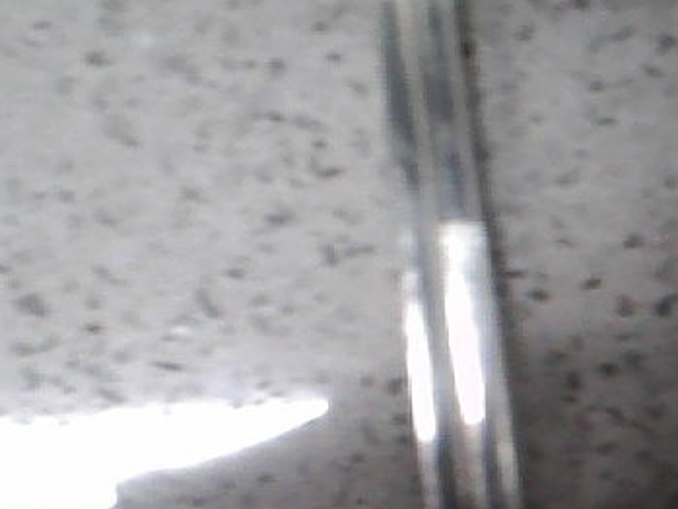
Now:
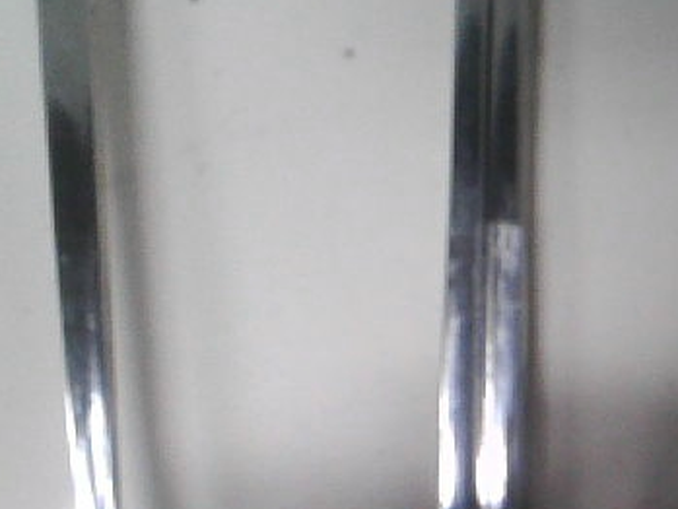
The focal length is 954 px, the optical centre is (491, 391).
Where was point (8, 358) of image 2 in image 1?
out of view
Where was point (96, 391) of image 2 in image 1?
out of view
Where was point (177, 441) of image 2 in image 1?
out of view
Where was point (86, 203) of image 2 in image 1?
out of view
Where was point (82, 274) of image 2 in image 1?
out of view
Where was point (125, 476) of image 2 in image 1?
out of view
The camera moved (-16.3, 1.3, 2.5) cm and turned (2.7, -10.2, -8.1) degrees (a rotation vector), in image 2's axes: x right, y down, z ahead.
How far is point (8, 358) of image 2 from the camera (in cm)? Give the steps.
In image 1: out of view, so can't triangulate
Depth ≈ 14.0 cm
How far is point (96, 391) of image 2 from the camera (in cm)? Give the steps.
In image 1: out of view, so can't triangulate
Depth ≈ 13.7 cm
